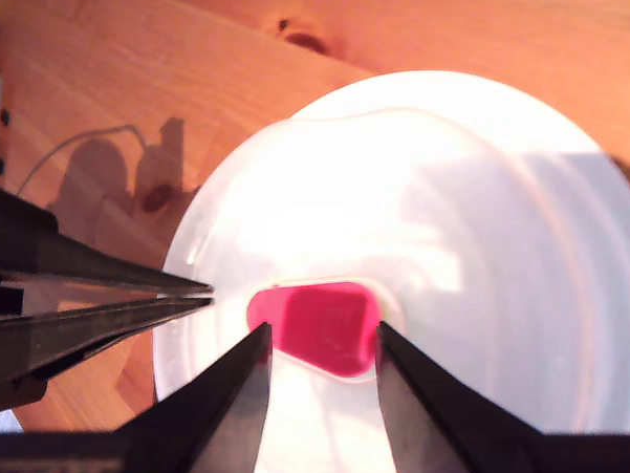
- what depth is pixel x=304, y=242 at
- about 8.8 in
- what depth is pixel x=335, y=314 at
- about 6.1 in
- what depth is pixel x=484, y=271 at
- about 7.3 in
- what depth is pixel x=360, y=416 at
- about 8.2 in
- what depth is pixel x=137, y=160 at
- about 12.8 in
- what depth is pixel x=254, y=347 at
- about 4.4 in
